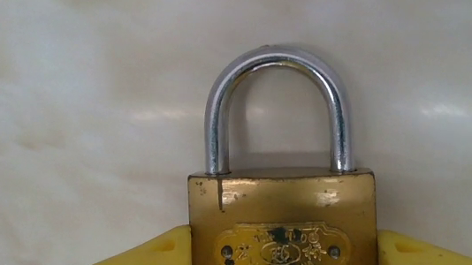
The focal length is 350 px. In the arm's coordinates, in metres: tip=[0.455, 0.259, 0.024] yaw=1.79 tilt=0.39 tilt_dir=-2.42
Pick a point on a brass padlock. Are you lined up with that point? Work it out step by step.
Brass padlock: at (284, 242)
Where the gripper would land: (280, 249)
Error right in the image ~ 0.002 m
Error up in the image ~ 0.007 m
Image right, in the arm's axes = (cos(yaw), sin(yaw)) = (cos(1.79), sin(1.79)) = (-0.217, 0.976)
Image up, in the arm's axes = (-sin(yaw), cos(yaw)) = (-0.976, -0.217)
Move = error right * image right + error up * image up = 0.002 * (-0.217, 0.976) + 0.007 * (-0.976, -0.217) = (-0.007, 0.000) m
Goal = tip + move = (0.455, 0.259) + (-0.007, 0.000) = (0.448, 0.259) m
Distance to move = sqrt((-0.007)**2 + 0.000**2) = 0.007 m
Lined up (within 0.02 m)? 0.007 < 0.02, so yes
